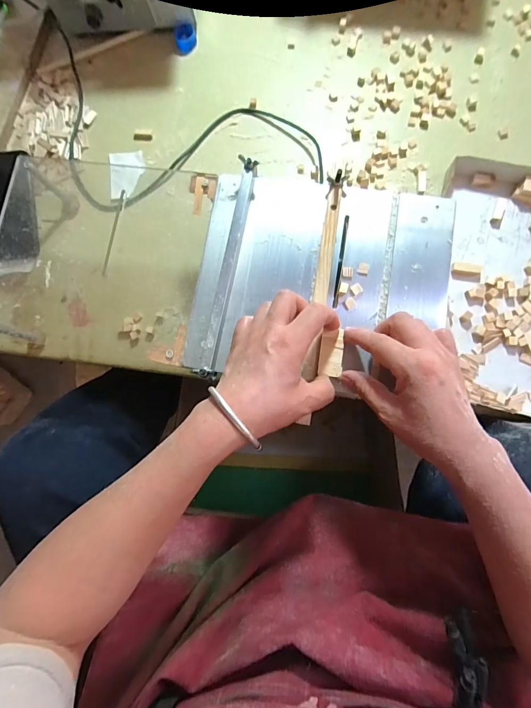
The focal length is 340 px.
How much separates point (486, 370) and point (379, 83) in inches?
17.15

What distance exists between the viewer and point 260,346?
0.985 ft

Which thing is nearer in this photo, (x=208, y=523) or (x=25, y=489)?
(x=25, y=489)

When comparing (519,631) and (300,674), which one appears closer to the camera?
(519,631)

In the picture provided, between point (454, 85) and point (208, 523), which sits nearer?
point (208, 523)

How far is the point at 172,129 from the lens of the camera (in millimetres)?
523

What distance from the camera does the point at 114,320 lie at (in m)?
0.483

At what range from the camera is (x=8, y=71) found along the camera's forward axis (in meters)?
0.540

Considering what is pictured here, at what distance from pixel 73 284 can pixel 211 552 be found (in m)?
0.407

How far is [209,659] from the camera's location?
332 millimetres

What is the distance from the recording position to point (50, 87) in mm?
539

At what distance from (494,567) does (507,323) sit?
28.7 cm

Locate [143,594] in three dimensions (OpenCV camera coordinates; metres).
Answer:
(-0.128, 0.254, 0.362)

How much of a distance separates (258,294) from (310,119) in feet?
1.031

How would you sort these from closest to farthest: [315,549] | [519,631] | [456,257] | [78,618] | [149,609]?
[78,618], [519,631], [149,609], [315,549], [456,257]

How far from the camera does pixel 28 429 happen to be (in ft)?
1.341

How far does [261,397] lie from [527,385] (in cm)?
36.5

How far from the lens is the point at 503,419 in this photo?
0.406 metres

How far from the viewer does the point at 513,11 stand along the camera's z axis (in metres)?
0.500

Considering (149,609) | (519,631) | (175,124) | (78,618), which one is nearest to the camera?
(78,618)

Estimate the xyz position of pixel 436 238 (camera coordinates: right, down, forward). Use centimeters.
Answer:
(18.5, -12.5, 37.3)

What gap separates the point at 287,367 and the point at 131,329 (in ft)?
0.900

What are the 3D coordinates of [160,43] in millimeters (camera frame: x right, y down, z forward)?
(-166, -490, 543)
